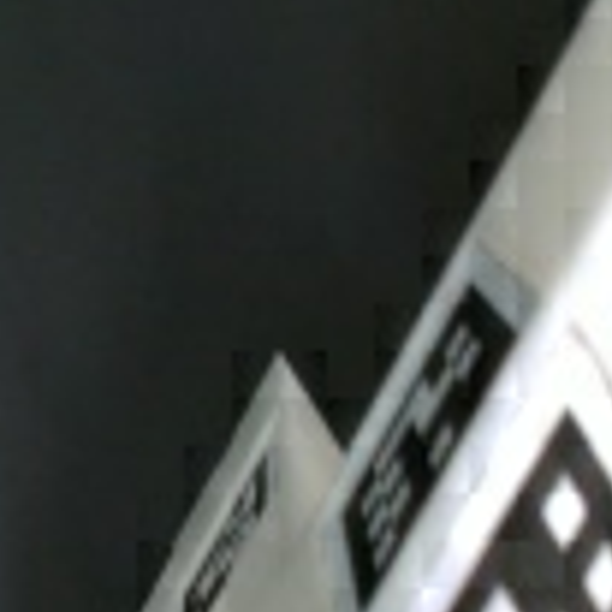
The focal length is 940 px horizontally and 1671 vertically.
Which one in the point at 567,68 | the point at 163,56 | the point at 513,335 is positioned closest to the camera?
the point at 513,335

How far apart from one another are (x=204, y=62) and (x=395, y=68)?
37 millimetres

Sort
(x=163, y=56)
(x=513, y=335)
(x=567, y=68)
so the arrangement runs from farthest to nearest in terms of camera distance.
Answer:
(x=163, y=56) > (x=567, y=68) > (x=513, y=335)

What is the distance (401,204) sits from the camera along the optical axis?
18.9cm

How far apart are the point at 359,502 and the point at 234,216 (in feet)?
0.300

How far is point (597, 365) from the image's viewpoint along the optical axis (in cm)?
8.1

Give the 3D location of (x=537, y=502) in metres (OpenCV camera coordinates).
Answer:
(0.020, 0.010, 0.082)

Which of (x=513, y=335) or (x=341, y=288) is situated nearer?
(x=513, y=335)

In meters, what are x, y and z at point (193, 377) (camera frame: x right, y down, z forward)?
(-0.023, 0.008, 0.190)

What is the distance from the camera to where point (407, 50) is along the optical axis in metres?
0.187

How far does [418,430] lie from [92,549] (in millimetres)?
114

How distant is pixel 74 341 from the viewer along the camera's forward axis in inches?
7.43

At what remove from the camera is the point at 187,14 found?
0.184 m

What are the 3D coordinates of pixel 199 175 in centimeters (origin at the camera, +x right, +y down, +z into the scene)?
(-2.1, -1.5, 18.7)

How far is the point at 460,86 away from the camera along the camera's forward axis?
188mm

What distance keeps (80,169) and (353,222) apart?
0.055 metres

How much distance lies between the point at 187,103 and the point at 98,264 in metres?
0.026

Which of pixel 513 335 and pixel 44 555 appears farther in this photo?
pixel 44 555

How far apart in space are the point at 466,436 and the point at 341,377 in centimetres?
10.8

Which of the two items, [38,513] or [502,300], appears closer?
[502,300]

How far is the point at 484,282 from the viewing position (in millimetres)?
98

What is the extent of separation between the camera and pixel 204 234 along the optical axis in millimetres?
188

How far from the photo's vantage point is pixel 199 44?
18.5cm
